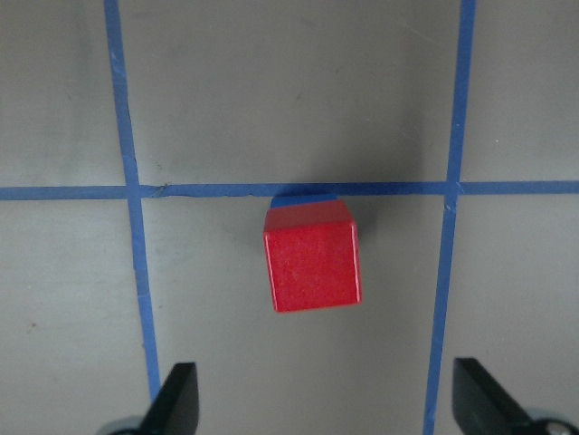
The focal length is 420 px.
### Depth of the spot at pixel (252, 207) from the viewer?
31.5 cm

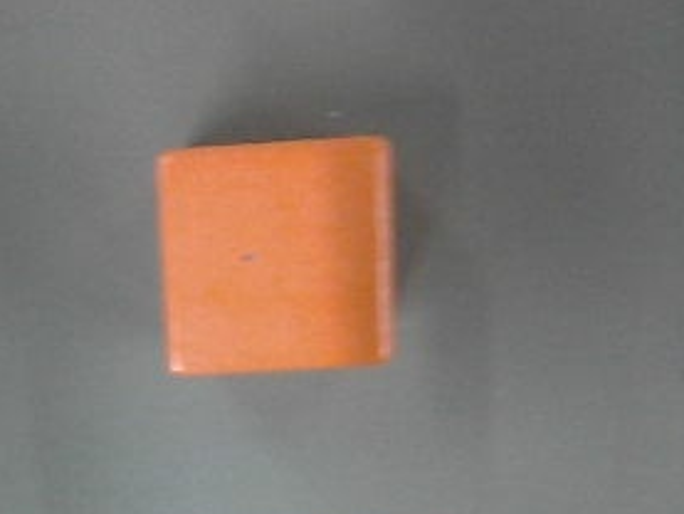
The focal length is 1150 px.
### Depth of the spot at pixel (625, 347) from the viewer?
30.3 cm

